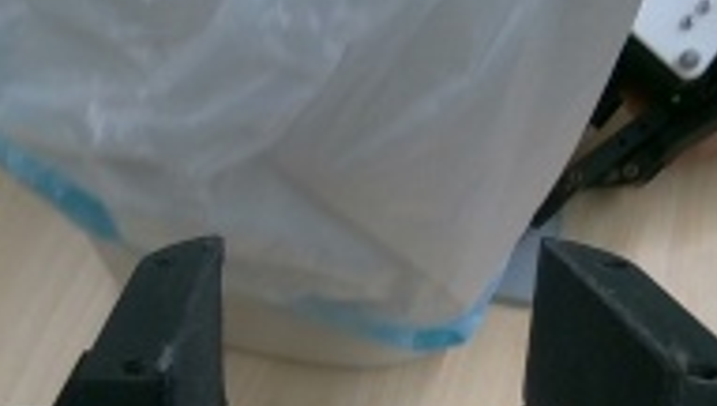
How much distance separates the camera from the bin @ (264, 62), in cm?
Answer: 16.1
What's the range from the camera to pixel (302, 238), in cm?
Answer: 21.0
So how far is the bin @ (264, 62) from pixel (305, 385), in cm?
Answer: 22.1
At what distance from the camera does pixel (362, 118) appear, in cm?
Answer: 17.6
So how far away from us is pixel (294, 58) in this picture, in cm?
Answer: 16.1
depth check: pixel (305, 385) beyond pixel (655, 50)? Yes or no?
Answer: yes
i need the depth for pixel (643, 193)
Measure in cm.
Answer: 41.6
